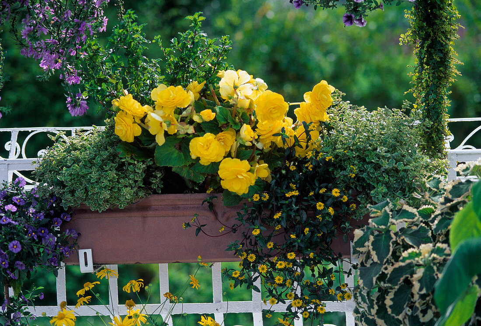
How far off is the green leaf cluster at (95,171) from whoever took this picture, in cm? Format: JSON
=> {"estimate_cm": 157}
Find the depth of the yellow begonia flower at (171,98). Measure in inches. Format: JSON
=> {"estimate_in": 59}
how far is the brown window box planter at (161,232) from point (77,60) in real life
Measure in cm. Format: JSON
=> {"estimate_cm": 51}
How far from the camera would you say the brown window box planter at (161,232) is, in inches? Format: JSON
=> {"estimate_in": 66}
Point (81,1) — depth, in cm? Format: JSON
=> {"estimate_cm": 163}
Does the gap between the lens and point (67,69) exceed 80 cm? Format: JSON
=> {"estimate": true}
